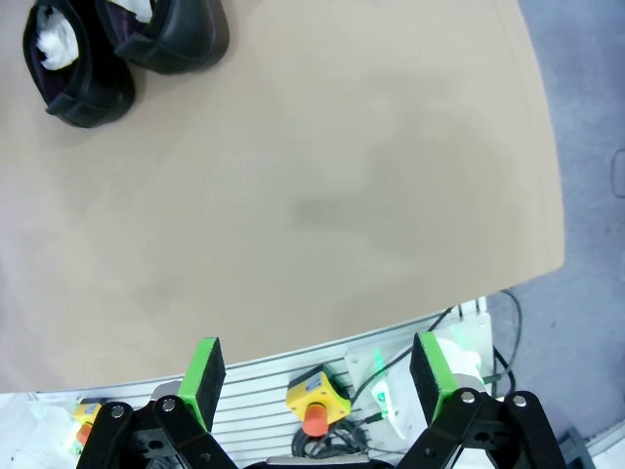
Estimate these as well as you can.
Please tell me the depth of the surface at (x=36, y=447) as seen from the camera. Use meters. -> approx. 0.494 meters
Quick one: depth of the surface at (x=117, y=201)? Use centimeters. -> approx. 33.8 centimeters
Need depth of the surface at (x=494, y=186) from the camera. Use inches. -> approx. 12.8 inches
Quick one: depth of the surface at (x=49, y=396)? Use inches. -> approx. 23.8 inches
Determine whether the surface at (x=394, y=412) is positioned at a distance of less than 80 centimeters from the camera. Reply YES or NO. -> YES
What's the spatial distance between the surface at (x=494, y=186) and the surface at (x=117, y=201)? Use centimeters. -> approx. 39.1 centimeters
